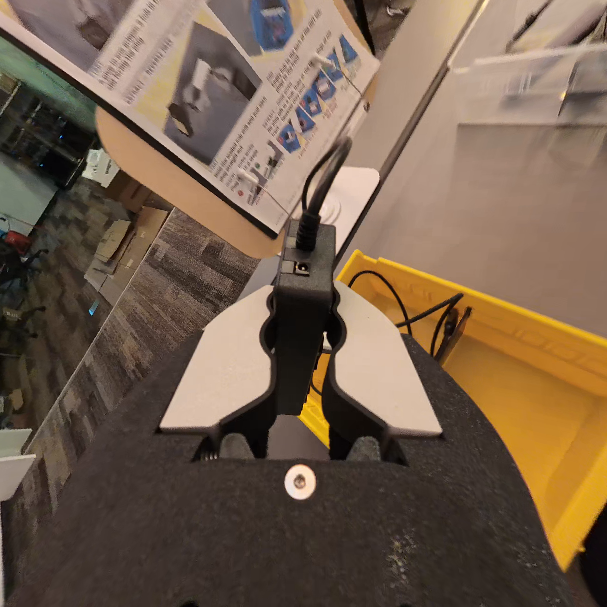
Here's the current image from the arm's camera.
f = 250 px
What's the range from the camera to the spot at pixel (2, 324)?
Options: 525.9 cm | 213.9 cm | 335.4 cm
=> 335.4 cm
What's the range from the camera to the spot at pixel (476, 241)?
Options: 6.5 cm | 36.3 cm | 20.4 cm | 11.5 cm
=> 36.3 cm
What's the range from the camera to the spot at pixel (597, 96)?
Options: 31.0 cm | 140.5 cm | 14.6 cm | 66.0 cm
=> 31.0 cm
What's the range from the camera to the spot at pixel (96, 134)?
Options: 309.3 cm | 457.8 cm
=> 457.8 cm
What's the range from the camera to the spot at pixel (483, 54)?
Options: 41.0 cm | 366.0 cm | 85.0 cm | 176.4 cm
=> 41.0 cm
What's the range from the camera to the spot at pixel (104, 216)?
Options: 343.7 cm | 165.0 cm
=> 343.7 cm
